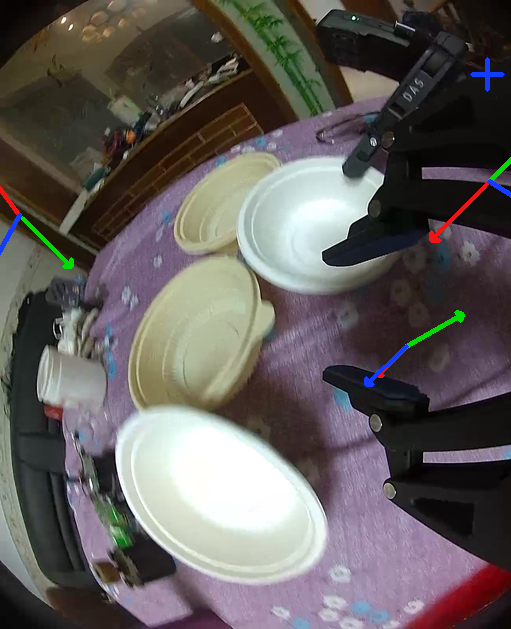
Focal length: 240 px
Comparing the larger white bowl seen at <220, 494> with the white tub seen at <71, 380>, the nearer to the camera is the larger white bowl.
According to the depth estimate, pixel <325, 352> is 0.176 m from the camera.
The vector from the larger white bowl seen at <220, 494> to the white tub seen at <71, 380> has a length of 0.267 m.
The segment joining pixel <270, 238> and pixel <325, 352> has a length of 0.104 m.
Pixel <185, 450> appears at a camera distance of 0.153 m.
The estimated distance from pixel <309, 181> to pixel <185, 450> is 0.249 m.
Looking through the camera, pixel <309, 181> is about 0.194 m away.
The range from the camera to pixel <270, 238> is 0.198 m.
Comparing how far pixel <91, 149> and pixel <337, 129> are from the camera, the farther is pixel <91, 149>.
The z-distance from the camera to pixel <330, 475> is 0.138 m.
